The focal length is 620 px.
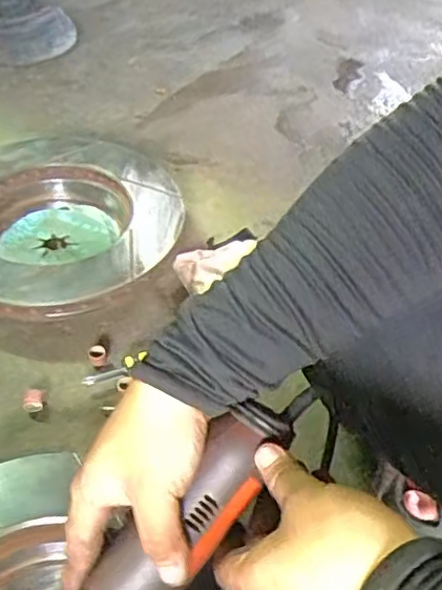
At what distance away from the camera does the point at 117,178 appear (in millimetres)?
662

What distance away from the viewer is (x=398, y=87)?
0.925 metres

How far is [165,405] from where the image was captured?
0.313 meters

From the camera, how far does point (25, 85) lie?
877 millimetres

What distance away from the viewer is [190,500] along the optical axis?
31.2 centimetres

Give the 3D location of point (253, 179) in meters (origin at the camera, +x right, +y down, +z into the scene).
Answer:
(0.037, -0.134, 0.753)

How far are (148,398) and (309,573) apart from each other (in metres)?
0.117

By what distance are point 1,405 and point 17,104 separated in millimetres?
499

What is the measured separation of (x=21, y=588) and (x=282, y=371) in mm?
228

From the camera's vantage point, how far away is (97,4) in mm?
1061

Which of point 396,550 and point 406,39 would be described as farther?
point 406,39

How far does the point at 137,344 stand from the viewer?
554mm

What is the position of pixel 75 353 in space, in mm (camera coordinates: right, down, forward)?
(-131, 53, 544)

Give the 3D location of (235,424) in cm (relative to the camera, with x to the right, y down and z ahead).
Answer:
(0.8, 7.0, 33.0)

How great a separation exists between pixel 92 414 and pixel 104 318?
0.336ft

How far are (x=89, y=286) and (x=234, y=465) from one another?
0.267 meters

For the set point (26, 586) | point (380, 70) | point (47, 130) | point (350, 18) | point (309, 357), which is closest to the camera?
point (309, 357)

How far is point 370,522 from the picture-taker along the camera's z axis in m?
0.249

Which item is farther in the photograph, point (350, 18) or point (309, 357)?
point (350, 18)

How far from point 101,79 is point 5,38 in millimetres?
144

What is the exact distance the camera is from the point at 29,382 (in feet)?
1.680

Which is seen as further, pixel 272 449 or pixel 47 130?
pixel 47 130

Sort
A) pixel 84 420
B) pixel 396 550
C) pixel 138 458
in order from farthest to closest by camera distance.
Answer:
pixel 84 420 > pixel 138 458 > pixel 396 550
